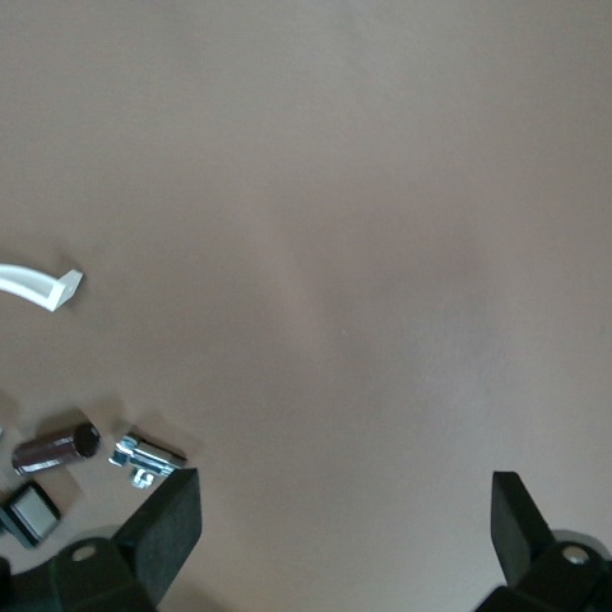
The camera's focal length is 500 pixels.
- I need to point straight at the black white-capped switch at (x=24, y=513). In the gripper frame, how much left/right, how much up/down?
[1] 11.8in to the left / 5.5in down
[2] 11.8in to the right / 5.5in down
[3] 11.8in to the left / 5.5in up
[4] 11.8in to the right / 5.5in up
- [1] 11.8in to the left / 5.5in down
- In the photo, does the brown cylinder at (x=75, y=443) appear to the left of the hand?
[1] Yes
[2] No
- [1] Yes
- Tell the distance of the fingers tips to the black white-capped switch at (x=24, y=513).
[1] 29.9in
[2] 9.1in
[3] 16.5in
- [3] 16.5in
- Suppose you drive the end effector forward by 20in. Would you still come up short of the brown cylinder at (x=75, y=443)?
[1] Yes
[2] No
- [2] No
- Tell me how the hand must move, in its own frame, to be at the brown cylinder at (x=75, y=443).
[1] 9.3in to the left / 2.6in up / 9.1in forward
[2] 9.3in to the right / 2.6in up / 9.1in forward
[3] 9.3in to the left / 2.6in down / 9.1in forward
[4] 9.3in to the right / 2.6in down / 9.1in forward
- [3] 9.3in to the left / 2.6in down / 9.1in forward
